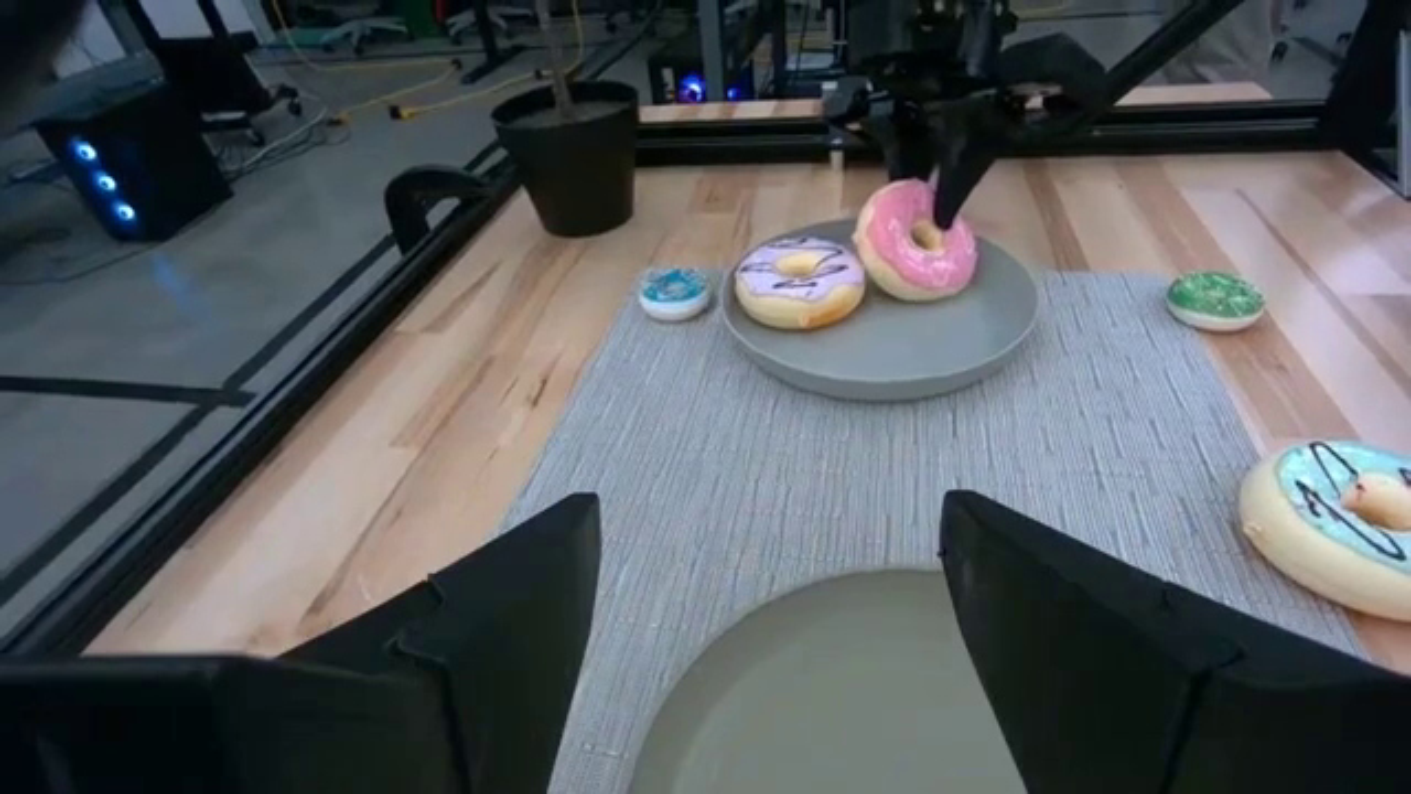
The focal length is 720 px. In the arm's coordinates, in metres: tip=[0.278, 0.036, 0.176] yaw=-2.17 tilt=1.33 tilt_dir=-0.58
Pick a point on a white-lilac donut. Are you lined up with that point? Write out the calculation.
White-lilac donut: pixel (801, 279)
Spot straight below the gripper: below the picture
Error right in the picture ≈ 0.038 m
Error up in the picture ≈ 0.337 m
Picture right, in the arm's axes = (cos(yaw), sin(yaw)) = (cos(-2.17), sin(-2.17)) = (-0.564, -0.826)
Picture up, in the arm's axes = (-sin(yaw), cos(yaw)) = (0.826, -0.564)
Move = error right × picture right + error up × picture up = 0.038 × (-0.564, -0.826) + 0.337 × (0.826, -0.564) = (0.257, -0.221) m
Goal = tip + move = (0.278, 0.036) + (0.257, -0.221) = (0.535, -0.185) m
Distance to move = √(0.257² + (-0.221)²) = 0.339 m
Lined up (within 0.02 m)? 0.339 ≥ 0.02, so no
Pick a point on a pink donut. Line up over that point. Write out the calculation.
Pink donut: pixel (918, 256)
Spot straight below the gripper: below the picture
Error right in the picture ≈ 0.112 m
Error up in the picture ≈ 0.348 m
Picture right, in the arm's axes = (cos(yaw), sin(yaw)) = (cos(-2.17), sin(-2.17)) = (-0.564, -0.826)
Picture up, in the arm's axes = (-sin(yaw), cos(yaw)) = (0.826, -0.564)
Move = error right × picture right + error up × picture up = 0.112 × (-0.564, -0.826) + 0.348 × (0.826, -0.564) = (0.224, -0.289) m
Goal = tip + move = (0.278, 0.036) + (0.224, -0.289) = (0.502, -0.253) m
Distance to move = √(0.224² + (-0.289)²) = 0.366 m
Lined up before the move (within 0.02 m)? 0.366 ≥ 0.02, so no
